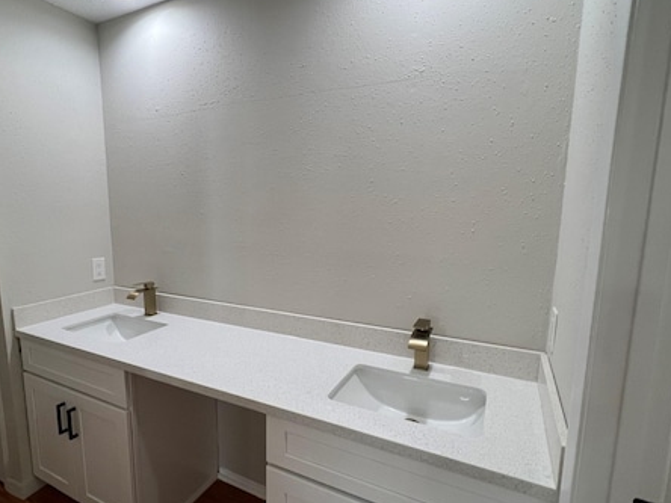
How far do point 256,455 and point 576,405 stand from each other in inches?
61.7

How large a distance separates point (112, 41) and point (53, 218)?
959mm

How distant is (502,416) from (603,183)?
705mm

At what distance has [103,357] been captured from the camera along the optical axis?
1373 mm

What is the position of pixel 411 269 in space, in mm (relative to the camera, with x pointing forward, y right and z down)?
(1457, 267, 71)

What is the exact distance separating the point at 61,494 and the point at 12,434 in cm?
39

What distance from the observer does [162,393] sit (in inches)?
61.0

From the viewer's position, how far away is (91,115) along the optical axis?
1.92m

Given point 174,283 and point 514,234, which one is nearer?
point 514,234

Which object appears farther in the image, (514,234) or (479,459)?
(514,234)

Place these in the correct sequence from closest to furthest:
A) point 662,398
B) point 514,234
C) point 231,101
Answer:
point 662,398, point 514,234, point 231,101

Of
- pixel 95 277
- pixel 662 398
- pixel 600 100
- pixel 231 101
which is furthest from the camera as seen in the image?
pixel 95 277

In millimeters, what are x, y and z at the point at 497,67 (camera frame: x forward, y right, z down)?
(1297, 491, -570)

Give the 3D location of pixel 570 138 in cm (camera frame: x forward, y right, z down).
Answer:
(120, 65, -32)

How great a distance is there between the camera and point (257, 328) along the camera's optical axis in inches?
68.0

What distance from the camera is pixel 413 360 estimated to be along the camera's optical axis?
1.46 metres

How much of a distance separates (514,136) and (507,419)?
84 cm

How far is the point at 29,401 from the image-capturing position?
1655 mm

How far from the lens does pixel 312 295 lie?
5.32ft

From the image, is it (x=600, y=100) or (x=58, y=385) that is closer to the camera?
(x=600, y=100)

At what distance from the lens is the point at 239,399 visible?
1.13 meters

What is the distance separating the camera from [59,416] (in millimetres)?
1532

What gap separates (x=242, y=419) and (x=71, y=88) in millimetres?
1870
